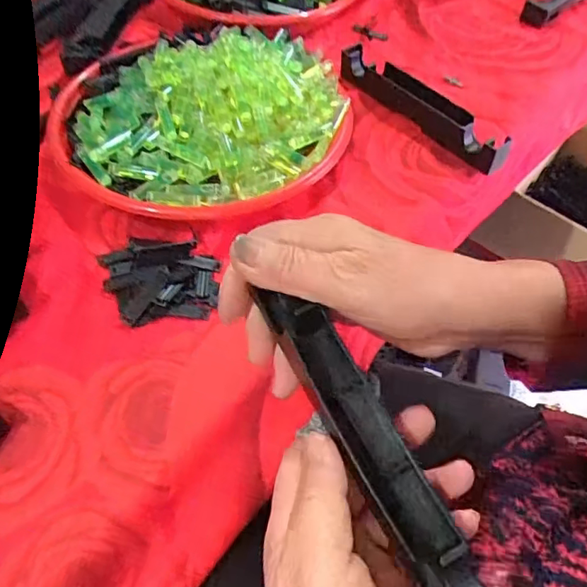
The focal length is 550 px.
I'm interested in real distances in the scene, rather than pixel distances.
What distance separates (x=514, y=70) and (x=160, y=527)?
21.95 inches

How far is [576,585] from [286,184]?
1.031 feet

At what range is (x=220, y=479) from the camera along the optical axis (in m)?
0.341

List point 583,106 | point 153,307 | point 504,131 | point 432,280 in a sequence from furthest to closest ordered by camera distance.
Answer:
1. point 583,106
2. point 504,131
3. point 153,307
4. point 432,280

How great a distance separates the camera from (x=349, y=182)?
470 millimetres

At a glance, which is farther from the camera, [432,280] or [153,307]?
[153,307]

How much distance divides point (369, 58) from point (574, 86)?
257mm

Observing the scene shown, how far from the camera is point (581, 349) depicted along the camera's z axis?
283 millimetres

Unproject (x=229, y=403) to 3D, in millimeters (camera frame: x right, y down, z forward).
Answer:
(-40, 69, 347)

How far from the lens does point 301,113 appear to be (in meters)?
0.460

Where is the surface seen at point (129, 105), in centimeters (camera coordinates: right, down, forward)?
(-13.5, -15.5, 45.4)

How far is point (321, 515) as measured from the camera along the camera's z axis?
0.217 m

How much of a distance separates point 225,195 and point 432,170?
7.25 inches

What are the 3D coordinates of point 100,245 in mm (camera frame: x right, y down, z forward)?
(-146, -36, 418)

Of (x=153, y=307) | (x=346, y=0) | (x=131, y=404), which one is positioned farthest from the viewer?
(x=346, y=0)

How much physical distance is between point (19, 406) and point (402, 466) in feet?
0.763

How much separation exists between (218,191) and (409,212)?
16.0 cm

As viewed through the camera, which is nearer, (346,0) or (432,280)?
(432,280)

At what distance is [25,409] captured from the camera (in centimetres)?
33.7

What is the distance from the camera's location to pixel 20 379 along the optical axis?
0.346 meters

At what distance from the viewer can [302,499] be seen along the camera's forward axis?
22.3 cm

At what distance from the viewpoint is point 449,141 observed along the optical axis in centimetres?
49.1

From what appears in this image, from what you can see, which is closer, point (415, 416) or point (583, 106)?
point (415, 416)
